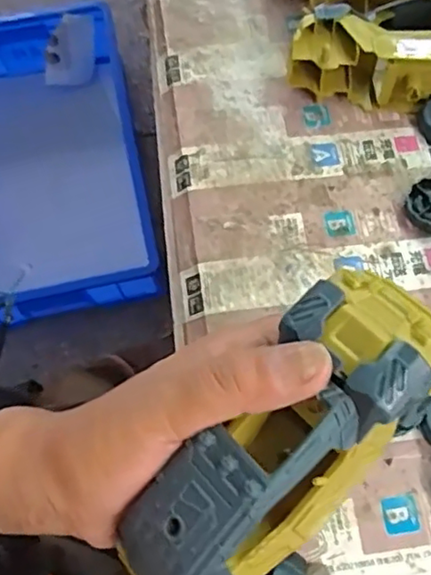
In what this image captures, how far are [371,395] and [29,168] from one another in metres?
1.252

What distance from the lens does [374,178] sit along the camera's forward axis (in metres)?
0.427

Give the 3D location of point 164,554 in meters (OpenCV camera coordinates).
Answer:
(-0.018, 0.095, 0.216)

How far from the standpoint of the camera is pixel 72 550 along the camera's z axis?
1.172 ft

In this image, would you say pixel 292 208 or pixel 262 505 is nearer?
pixel 262 505

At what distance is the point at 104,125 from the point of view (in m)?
1.342

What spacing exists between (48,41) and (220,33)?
986mm

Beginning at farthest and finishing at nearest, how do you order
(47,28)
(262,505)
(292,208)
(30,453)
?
(47,28) > (292,208) > (30,453) > (262,505)

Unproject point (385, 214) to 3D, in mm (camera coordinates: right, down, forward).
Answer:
(119, -51, 413)

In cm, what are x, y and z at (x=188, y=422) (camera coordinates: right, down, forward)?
(-0.9, 4.8, 21.6)

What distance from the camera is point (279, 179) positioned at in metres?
0.431

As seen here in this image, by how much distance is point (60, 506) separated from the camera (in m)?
0.240

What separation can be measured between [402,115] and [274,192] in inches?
4.74

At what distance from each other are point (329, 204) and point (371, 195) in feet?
0.104

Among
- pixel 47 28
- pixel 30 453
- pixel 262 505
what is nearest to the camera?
pixel 262 505

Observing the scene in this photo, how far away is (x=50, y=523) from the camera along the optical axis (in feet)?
0.822

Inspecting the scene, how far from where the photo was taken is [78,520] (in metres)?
0.241

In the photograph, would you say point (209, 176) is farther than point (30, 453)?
Yes

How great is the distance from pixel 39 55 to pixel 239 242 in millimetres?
1154

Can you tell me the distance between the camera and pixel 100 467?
0.747ft

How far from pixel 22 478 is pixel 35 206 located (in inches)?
45.74

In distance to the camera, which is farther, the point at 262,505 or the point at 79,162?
the point at 79,162

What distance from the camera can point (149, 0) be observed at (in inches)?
20.72
